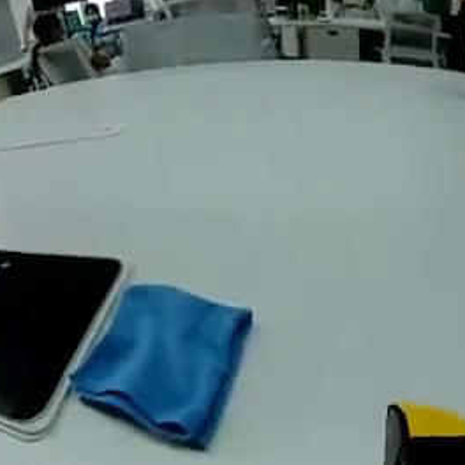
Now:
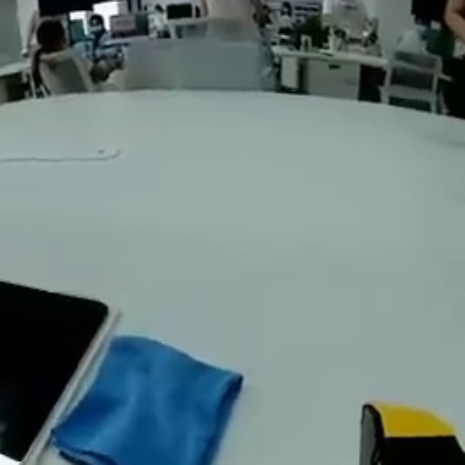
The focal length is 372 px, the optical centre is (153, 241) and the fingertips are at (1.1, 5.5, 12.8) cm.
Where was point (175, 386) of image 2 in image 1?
[186, 325]
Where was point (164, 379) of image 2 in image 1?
[176, 319]
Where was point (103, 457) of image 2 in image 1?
[120, 394]
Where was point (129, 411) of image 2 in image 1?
[143, 350]
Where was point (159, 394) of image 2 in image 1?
[172, 333]
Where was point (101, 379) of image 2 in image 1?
[116, 325]
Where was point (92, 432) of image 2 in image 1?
[110, 372]
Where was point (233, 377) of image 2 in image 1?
[242, 313]
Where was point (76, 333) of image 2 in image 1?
[91, 290]
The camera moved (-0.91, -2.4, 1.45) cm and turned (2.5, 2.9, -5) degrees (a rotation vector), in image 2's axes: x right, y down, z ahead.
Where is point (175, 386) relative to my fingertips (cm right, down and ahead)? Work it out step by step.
In image 1: (186, 325)
Lens distortion: too large to triangulate
Depth ≈ 21.0 cm
Right of the camera ≈ 1.3 cm
Down from the camera ≈ 8.7 cm
Offset = (right, down, depth) − fingertips = (1.3, 8.7, 21.0) − (1.1, 5.5, 12.8) = (0.2, 3.2, 8.2) cm
Would the fingertips close on that exact spot? no
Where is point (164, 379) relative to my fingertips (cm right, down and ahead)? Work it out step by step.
In image 1: (176, 319)
Lens distortion: too large to triangulate
Depth ≈ 21.4 cm
Right of the camera ≈ 0.7 cm
Down from the camera ≈ 8.3 cm
Offset = (right, down, depth) − fingertips = (0.7, 8.3, 21.4) − (1.1, 5.5, 12.8) = (-0.4, 2.8, 8.6) cm
Would the fingertips close on that exact spot? no
